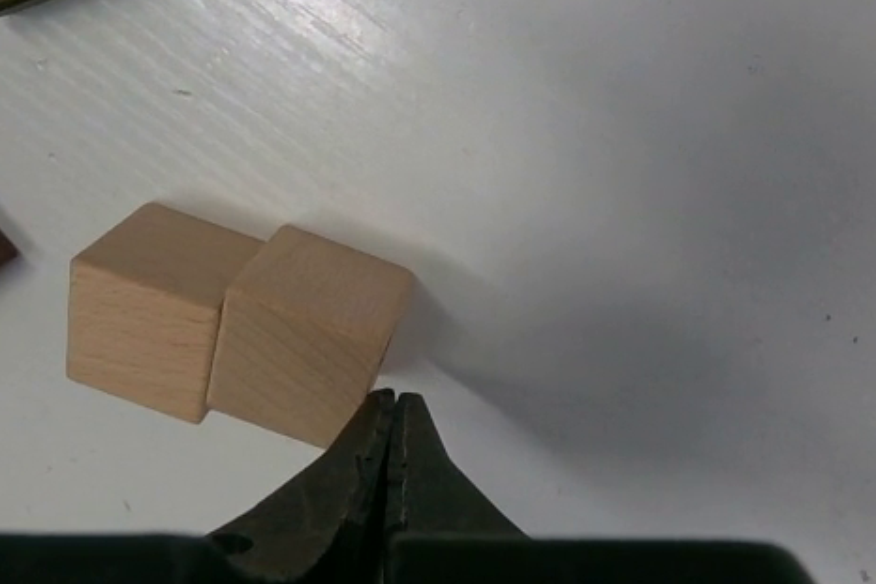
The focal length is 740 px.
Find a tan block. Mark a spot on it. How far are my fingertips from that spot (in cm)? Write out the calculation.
Where the fingertips would meet: pixel (396, 409), depth ≈ 14.9 cm
Tan block: pixel (151, 282), depth ≈ 13.6 cm
Forward = object depth − fingertip depth = 13.6 − 14.9 = -1.3 cm
Right of the fingertips ≈ -4.5 cm
Down from the fingertips ≈ -2.5 cm
Distance = √(forward² + right² + down²) = √((-1.3)² + (-4.5)² + (-2.5)²) = 5.3 cm
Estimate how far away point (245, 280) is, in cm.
13.7
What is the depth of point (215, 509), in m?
0.205
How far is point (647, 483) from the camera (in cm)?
17.4
